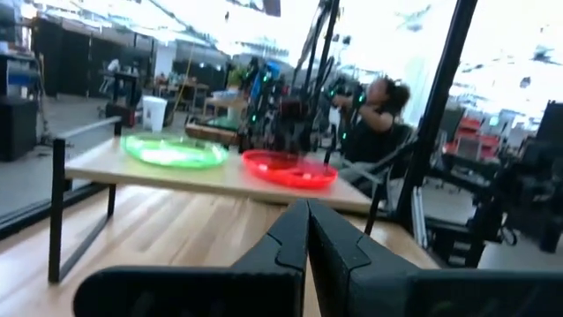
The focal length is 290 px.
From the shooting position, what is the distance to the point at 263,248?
2.60 inches

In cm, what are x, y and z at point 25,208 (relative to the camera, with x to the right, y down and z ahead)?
(-41.7, 8.2, 46.2)

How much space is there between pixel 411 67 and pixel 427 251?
3870 millimetres

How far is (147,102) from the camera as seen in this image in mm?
5060

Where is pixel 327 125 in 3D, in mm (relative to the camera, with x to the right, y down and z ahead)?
(97, -69, 602)

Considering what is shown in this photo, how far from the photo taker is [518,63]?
3.764 metres

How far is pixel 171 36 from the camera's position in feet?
15.494

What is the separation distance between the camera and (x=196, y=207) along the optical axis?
63.9 centimetres

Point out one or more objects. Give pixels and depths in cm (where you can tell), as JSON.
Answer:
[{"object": "pink plate", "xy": [289, 168]}, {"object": "green plate", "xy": [171, 150], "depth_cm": 45.3}]

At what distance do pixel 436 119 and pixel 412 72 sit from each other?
11.997 ft

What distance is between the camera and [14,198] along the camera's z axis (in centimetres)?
215.9

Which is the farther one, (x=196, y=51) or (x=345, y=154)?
(x=196, y=51)

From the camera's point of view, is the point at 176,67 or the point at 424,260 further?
the point at 176,67

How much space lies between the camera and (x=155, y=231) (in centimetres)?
50.5

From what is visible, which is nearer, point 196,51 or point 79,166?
point 79,166

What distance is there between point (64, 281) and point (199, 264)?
0.168m

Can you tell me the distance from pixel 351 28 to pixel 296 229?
438.3cm

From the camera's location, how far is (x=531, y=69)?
374.2 centimetres
